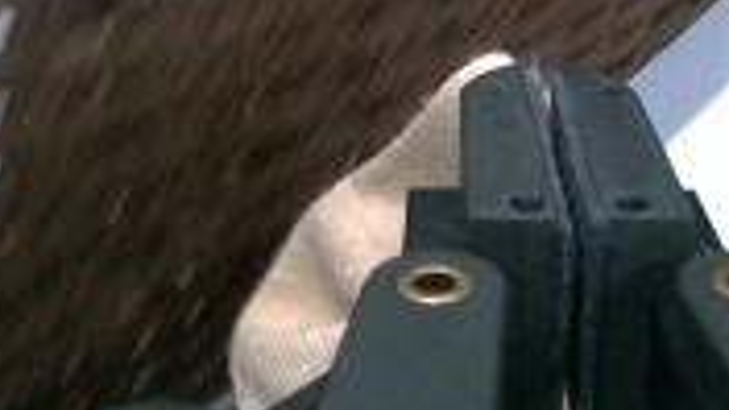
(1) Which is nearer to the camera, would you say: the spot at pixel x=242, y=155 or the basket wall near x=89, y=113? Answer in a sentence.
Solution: The nearer one is the basket wall near x=89, y=113.
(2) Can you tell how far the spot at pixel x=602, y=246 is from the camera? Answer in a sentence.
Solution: The spot at pixel x=602, y=246 sits about 79 mm away.
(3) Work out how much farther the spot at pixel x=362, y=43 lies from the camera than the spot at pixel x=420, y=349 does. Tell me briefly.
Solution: Just about 90 mm.
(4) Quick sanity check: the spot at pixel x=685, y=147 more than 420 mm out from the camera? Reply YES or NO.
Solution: NO
